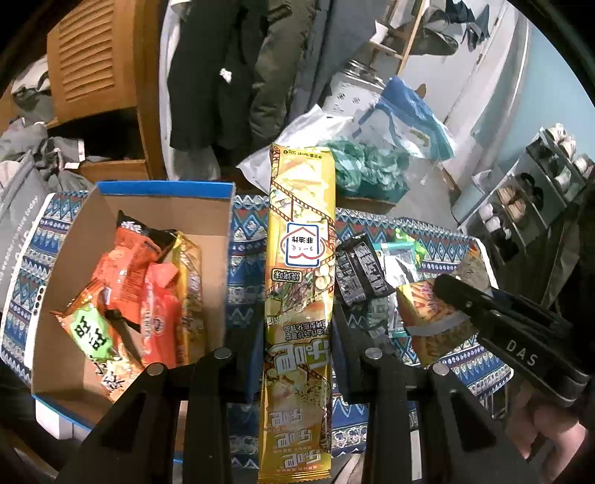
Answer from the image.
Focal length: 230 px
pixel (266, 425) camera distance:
87 mm.
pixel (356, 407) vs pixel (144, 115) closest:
Pixel (356, 407).
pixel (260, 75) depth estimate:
372 mm.
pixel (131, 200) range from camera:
263 mm.
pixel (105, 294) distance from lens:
200 mm.
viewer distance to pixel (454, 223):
1209 mm.
